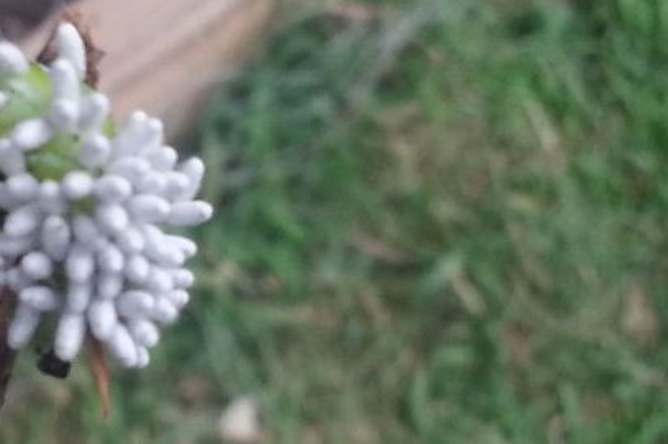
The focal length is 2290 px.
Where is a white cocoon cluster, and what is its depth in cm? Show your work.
Location: (94, 224)
Endpoints: (68, 24), (116, 359)
Size in pixels = √((116 - 68)² + (359 - 24)²) = 338 px
Real size ≈ 3.4 cm
Depth = focal length × real size / size in pixels = 2290 × 3.4 / 338 = 23.0 cm
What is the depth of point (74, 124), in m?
0.233
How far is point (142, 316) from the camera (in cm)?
23.8
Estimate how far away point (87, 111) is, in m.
0.232
